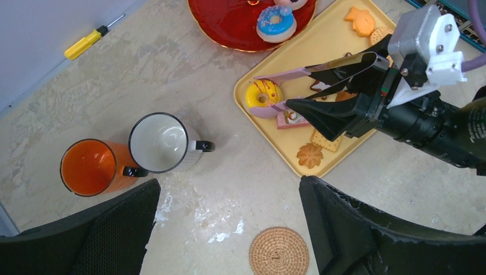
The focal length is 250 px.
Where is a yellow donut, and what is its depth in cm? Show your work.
Position in the image: (263, 94)
Edges: (245, 94), (281, 91)
Size in the image = √((281 − 245)² + (94 − 91)²) = 36 px
True size ≈ 6.0 cm
Distance from the camera = focal length × true size ÷ size in the image = 250 × 6.0 ÷ 36 = 41.7 cm
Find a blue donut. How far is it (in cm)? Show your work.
Position in the image: (270, 28)
Edges: (257, 20), (293, 20)
Size in the image = 293 − 257 = 36 px
True size ≈ 6.2 cm
Distance from the camera = focal length × true size ÷ size in the image = 250 × 6.2 ÷ 36 = 43.1 cm
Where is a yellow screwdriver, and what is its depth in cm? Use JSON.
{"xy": [85, 43], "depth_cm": 48.3}
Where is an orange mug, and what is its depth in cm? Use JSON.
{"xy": [100, 170], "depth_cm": 43.8}
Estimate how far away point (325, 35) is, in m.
0.45
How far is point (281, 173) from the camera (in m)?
0.43
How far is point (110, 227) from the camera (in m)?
0.09
